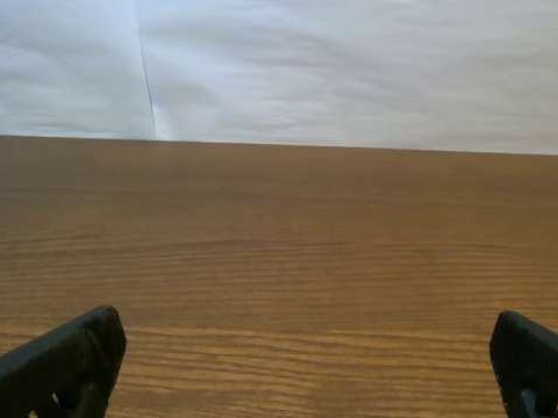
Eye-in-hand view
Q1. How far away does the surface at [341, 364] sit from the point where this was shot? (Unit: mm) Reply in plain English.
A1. The surface at [341, 364] sits about 284 millimetres away.

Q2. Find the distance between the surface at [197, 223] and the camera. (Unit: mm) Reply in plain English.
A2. Close to 445 millimetres.

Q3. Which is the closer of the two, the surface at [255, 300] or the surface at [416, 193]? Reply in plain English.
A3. The surface at [255, 300] is closer.

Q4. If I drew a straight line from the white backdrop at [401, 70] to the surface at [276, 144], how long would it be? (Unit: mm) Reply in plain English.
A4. Straight line: 229 millimetres.

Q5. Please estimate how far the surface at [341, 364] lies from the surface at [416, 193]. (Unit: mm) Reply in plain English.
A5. The distance is about 297 millimetres.

